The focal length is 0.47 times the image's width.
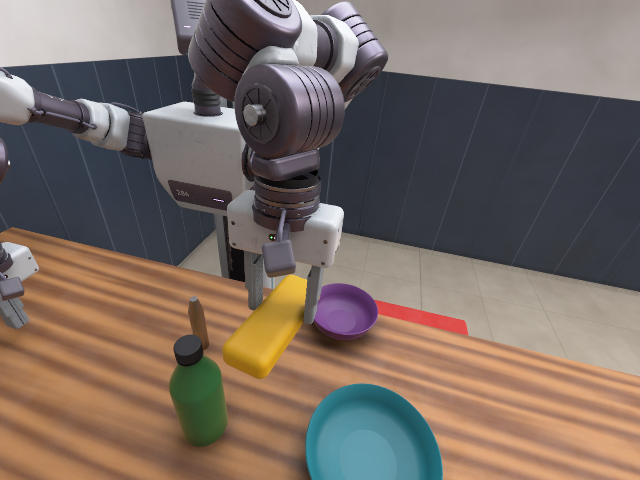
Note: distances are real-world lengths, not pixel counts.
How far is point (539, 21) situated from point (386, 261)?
1635mm

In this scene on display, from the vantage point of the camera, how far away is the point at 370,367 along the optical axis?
1.831ft

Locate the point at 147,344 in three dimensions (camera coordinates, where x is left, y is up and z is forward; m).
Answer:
(0.307, -0.186, 0.559)

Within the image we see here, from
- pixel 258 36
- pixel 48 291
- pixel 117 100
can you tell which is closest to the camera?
pixel 258 36

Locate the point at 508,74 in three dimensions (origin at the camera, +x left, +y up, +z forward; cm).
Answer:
(-109.2, 95.9, 182.4)

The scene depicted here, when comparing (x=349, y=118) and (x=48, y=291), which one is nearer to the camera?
(x=48, y=291)

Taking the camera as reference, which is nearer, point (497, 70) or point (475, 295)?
point (497, 70)

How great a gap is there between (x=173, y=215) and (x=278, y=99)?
6.418 ft

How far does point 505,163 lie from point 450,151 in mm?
359

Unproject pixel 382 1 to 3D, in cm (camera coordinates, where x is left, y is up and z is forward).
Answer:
(-35.5, 135.4, 178.7)

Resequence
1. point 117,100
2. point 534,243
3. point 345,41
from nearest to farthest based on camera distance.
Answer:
1. point 345,41
2. point 117,100
3. point 534,243

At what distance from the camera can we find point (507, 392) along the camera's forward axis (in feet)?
1.770

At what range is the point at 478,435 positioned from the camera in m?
0.476

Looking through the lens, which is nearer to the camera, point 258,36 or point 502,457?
point 258,36

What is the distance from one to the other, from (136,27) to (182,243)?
1214 millimetres

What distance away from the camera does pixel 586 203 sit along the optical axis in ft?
6.835

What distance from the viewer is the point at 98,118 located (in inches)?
28.02

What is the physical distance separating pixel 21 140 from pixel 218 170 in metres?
0.851

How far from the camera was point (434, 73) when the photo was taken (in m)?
1.908

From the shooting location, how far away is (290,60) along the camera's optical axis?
0.255m

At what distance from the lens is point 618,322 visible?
6.636ft

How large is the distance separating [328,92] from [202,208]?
69.8 centimetres

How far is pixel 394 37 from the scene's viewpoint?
6.109 ft
